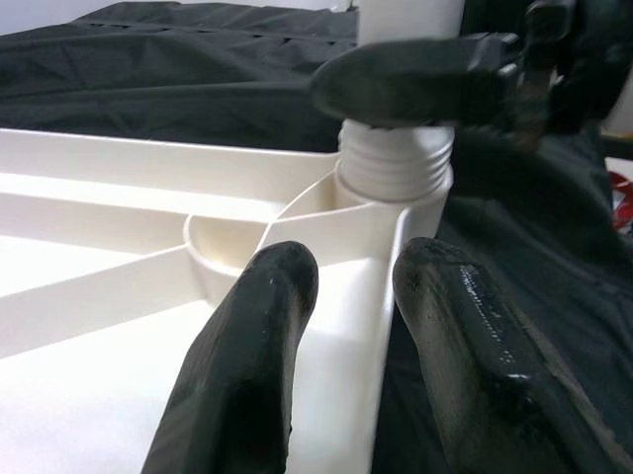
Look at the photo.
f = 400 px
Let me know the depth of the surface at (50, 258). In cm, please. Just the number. 23.0
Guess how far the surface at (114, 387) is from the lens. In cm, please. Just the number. 16.7
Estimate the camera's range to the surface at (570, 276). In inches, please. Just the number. 8.2
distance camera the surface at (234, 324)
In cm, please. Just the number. 6.2
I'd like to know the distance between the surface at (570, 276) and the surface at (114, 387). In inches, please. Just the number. 8.9
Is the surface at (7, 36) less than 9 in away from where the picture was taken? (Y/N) N.
